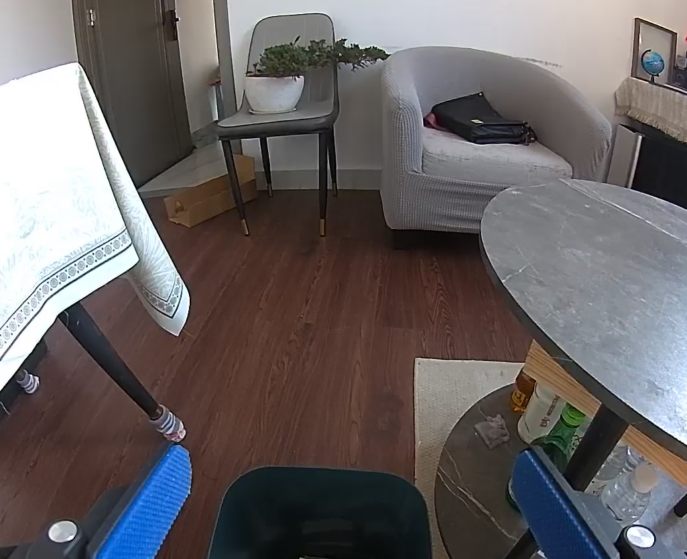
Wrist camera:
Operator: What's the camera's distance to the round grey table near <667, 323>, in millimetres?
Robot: ~239 millimetres.
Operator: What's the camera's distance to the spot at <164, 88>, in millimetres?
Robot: ~2309 millimetres.
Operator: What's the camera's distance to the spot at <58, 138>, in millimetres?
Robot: ~373 millimetres.
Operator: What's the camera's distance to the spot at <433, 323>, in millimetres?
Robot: ~1056 millimetres.
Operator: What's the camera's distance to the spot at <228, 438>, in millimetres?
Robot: ~772 millimetres.
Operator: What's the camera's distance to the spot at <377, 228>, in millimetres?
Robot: ~1528 millimetres.
